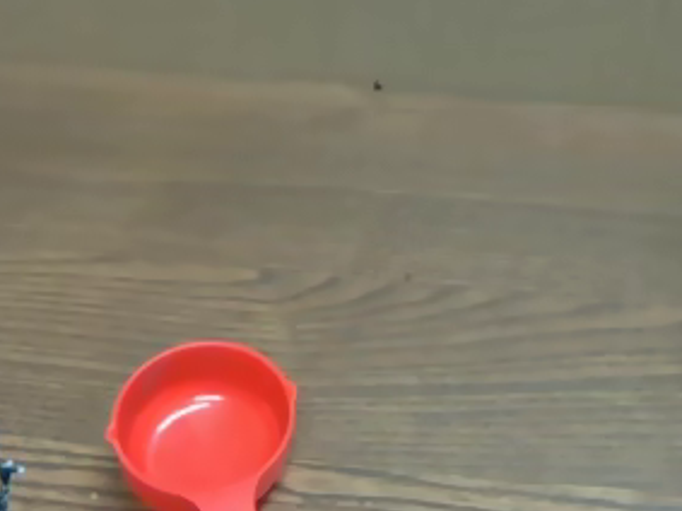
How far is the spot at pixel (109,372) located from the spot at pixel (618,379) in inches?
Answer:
Approximately 8.7 in
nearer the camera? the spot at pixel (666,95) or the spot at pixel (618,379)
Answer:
The spot at pixel (618,379)
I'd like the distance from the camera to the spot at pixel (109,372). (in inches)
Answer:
Approximately 13.5 in
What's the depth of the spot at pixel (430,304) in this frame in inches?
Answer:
Approximately 15.2 in
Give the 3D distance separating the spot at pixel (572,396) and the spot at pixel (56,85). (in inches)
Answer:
Approximately 17.4 in
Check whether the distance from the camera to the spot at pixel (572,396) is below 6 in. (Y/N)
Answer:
N
